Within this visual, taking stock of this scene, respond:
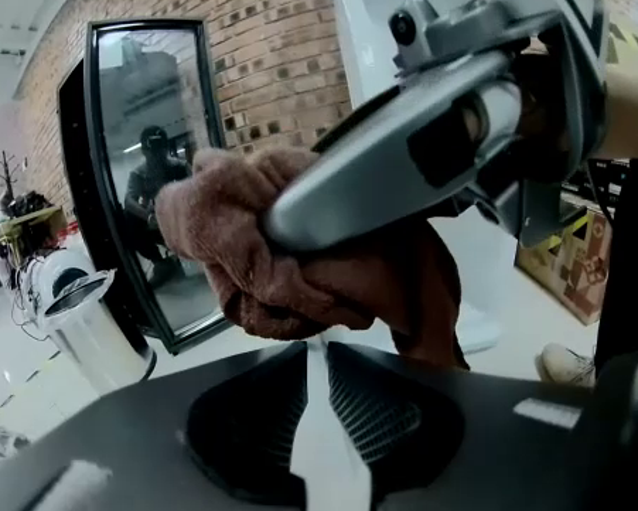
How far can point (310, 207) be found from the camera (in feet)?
0.25

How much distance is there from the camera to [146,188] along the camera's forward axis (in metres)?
0.47

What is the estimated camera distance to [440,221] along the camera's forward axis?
0.36 meters

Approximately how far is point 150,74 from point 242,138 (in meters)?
0.38

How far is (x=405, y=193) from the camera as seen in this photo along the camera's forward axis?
7.2 cm

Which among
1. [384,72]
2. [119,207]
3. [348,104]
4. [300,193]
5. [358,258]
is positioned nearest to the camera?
[300,193]

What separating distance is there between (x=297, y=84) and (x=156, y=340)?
1047 millimetres

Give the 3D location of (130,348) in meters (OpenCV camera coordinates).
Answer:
(-0.554, 0.291, 0.485)

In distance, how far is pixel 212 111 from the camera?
51.0cm

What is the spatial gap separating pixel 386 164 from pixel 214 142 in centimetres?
66.9

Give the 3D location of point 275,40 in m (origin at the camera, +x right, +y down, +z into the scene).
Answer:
(-0.148, -0.734, 0.514)

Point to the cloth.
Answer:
[289, 261]

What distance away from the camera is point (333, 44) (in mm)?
504

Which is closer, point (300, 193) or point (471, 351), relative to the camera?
point (300, 193)

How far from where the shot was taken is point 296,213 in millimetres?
79

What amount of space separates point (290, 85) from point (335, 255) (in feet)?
2.49

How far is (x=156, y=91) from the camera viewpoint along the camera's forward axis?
1.342 ft

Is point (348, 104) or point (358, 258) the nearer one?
point (358, 258)
